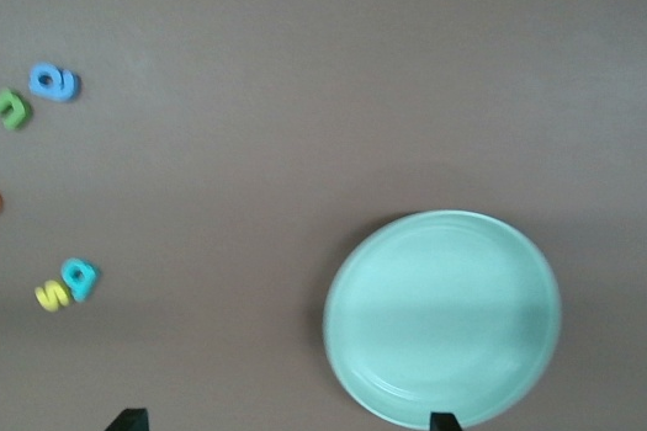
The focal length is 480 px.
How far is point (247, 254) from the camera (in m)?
0.411
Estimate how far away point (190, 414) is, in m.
0.443
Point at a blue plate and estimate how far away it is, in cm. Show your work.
Location: (443, 306)
Endpoints: (324, 320), (560, 320)
Size in pixels = 560 − 324 = 236 px
Real size ≈ 20.0 cm
Distance = focal length × real size / size in pixels = 480 × 20.0 / 236 = 40.7 cm
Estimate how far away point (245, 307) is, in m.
0.421
